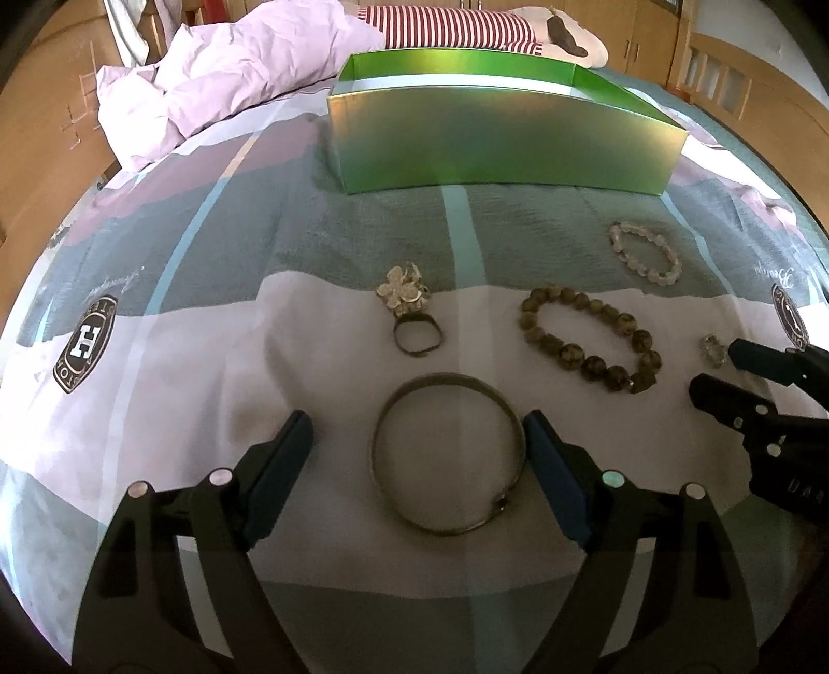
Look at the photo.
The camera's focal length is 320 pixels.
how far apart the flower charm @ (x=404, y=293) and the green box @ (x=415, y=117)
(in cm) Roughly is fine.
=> 11
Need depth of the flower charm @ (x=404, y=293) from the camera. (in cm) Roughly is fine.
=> 14
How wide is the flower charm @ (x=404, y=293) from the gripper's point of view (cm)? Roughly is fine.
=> 2
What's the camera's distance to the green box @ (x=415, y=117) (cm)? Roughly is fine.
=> 15
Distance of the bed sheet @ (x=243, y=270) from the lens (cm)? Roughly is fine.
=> 16
